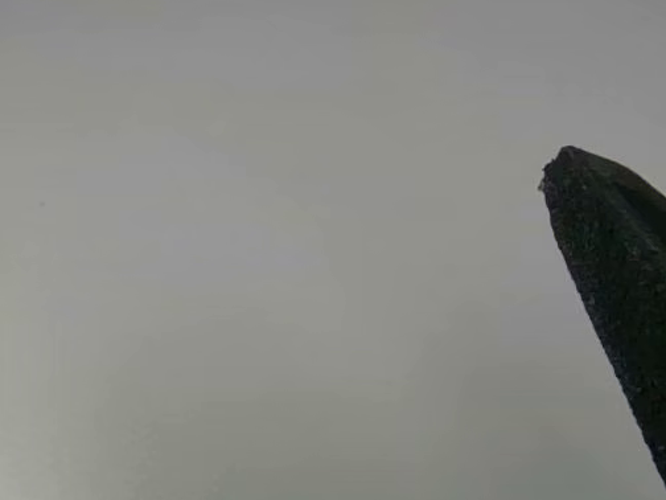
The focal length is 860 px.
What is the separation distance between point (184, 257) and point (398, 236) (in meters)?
0.072

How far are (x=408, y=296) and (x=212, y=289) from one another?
0.203 feet

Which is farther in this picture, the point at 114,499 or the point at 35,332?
the point at 35,332

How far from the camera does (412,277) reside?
286mm

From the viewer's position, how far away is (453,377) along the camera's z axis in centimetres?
25.9

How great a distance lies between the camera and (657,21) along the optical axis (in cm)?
39.8

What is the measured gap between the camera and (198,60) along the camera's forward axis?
0.368 m

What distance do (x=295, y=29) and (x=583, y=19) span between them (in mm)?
126

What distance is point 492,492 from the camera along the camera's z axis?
23.5cm

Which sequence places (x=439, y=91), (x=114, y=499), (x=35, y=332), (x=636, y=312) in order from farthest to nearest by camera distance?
(x=439, y=91)
(x=35, y=332)
(x=114, y=499)
(x=636, y=312)

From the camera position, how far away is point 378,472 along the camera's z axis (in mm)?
237

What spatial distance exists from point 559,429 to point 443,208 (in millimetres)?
88

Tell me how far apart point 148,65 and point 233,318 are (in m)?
0.149

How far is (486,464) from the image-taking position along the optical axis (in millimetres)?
241

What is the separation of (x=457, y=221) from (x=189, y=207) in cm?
9.2

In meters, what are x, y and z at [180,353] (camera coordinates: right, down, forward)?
(-0.047, 0.032, 0.258)

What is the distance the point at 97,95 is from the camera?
34.9 centimetres

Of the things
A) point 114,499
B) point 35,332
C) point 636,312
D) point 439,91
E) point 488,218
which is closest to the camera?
point 636,312

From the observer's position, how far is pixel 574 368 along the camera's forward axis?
0.869 feet

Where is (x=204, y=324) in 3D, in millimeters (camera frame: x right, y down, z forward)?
(-41, 23, 266)

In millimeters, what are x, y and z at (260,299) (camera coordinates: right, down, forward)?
(-24, 16, 275)

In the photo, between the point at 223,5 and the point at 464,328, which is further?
the point at 223,5

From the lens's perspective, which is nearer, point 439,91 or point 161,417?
point 161,417
